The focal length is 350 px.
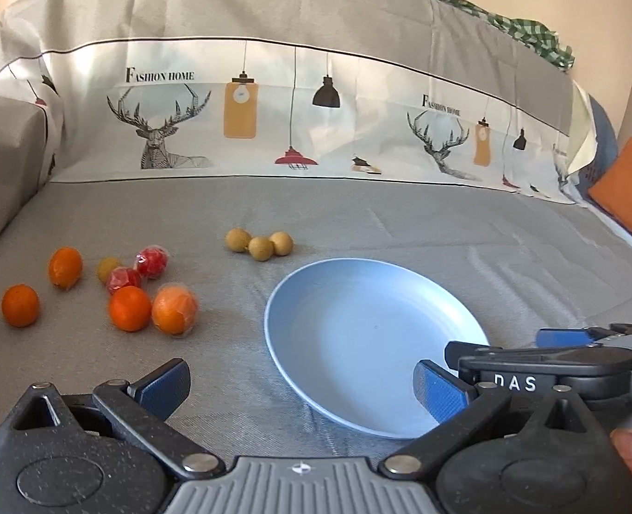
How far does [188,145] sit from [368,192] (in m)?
0.33

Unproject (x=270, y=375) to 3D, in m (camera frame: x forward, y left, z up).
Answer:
(0.249, 0.035, -0.089)

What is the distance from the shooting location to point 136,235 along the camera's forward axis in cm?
36.4

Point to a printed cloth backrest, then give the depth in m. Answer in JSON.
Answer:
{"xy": [314, 123], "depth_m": 0.650}

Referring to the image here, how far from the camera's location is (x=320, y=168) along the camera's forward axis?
0.62 m

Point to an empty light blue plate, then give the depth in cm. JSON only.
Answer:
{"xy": [374, 337], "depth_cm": 30.0}

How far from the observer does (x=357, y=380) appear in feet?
0.84

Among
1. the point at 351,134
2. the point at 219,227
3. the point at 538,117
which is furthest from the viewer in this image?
the point at 538,117

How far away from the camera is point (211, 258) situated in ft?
1.18

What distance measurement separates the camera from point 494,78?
754mm

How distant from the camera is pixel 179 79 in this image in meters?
0.54

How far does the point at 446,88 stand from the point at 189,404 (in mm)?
823

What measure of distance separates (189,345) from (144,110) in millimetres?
487

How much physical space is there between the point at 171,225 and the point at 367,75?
1.688 feet

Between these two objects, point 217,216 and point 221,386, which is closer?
point 221,386

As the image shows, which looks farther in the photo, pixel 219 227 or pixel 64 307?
pixel 219 227

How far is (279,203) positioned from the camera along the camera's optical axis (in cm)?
48.7

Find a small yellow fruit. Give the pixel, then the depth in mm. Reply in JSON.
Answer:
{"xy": [108, 268], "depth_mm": 284}

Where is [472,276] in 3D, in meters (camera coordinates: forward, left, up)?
(0.424, -0.208, -0.024)

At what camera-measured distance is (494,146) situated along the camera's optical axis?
2.702ft
